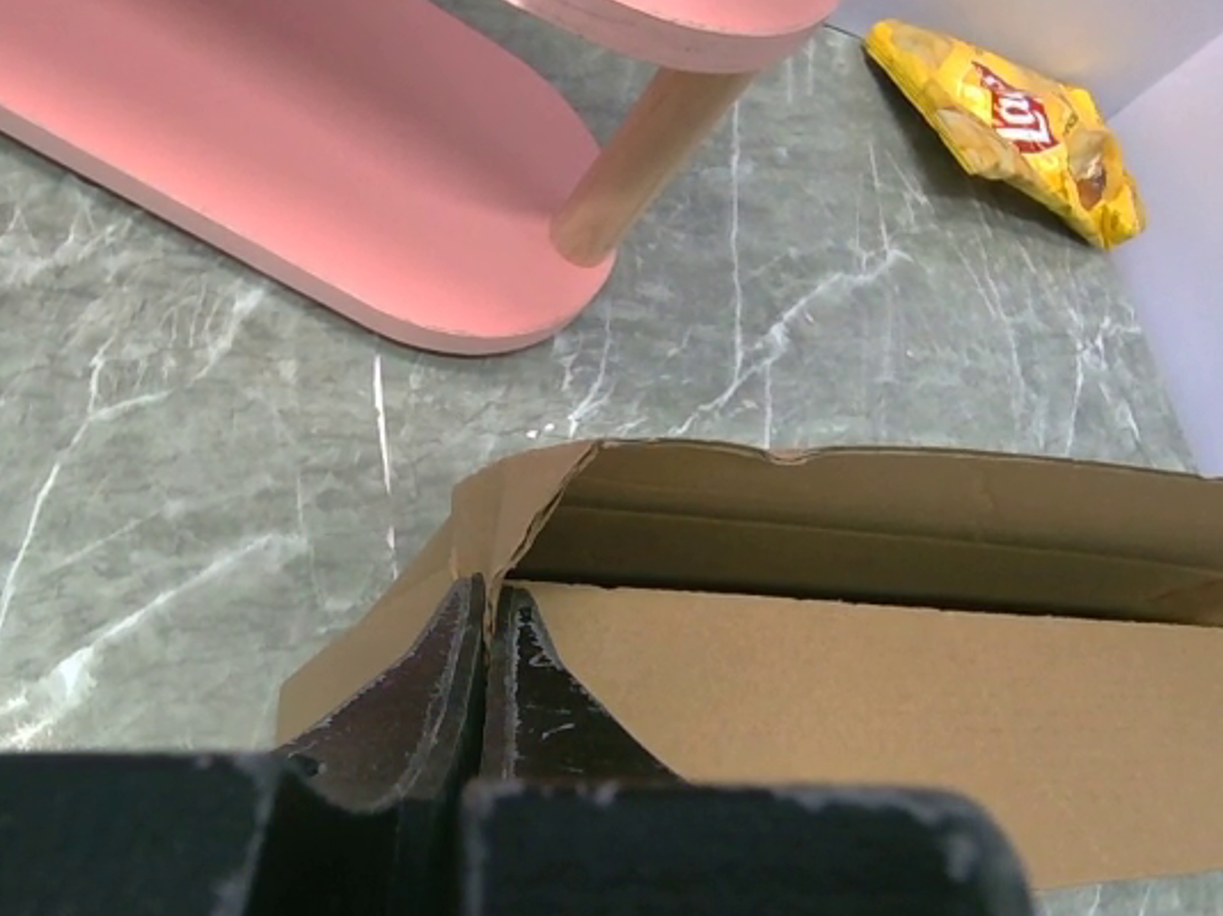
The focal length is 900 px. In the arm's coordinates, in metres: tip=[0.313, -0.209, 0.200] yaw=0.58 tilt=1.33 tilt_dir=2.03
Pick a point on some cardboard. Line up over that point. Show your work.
Cardboard: pixel (1006, 630)
Where the gripper would land: (278, 756)
Gap right in the image ≈ 0.135 m
Gap up in the image ≈ 0.014 m
Image right, in the arm's axes = (cos(yaw), sin(yaw)) = (cos(0.58), sin(0.58)) = (0.836, 0.548)
Image up, in the arm's axes = (-sin(yaw), cos(yaw)) = (-0.548, 0.836)
Move = gap right × image right + gap up × image up = 0.135 × (0.836, 0.548) + 0.014 × (-0.548, 0.836) = (0.105, 0.086) m
Target = tip + move = (0.313, -0.209) + (0.105, 0.086) = (0.418, -0.123) m
Length of the move = √(0.105² + 0.086²) = 0.136 m
Lined up already (within 0.02 m)? 0.136 ≥ 0.02, so no
